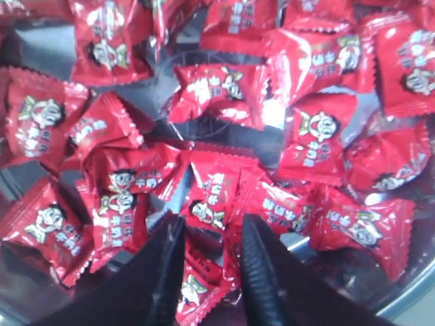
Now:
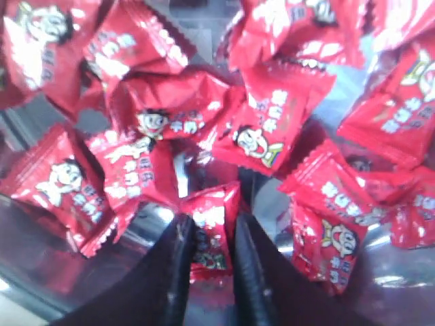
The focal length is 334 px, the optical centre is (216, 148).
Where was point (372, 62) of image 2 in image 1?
[281, 115]
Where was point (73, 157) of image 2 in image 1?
[55, 202]
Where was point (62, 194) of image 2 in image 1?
[46, 233]
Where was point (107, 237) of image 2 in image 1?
[85, 268]
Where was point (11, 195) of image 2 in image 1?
[2, 238]
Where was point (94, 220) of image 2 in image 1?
[73, 253]
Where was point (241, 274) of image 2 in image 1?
on the gripper
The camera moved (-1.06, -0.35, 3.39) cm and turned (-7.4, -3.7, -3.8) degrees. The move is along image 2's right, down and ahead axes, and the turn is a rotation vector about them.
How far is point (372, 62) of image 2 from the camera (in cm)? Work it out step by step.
In image 1: (281, 115)
Lens distortion: small
Corrected for the turn = (281, 115) rotated by (7.4, 3.7, 3.8) degrees = (309, 75)
Shift in x = 309 − 372 = -63 px
Pixels from centre = 309 − 216 = 93 px
Depth = (focal length × move right − pixels from centre × move ahead) / shift = (334 × (-1.06) − 93 × 3.39) / (-63) = (-354.04 − 315.27) / (-63) = -669.31 / (-63) = 10.6 cm
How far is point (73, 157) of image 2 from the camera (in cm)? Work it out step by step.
In image 1: (55, 202)
Lens distortion: small
Corrected for the turn = (55, 202) rotated by (7.4, 3.7, 3.8) degrees = (81, 148)
Shift in y = 148 − 157 = -9 px, too small to triangulate
Depth by eye ≈ 12.2 cm
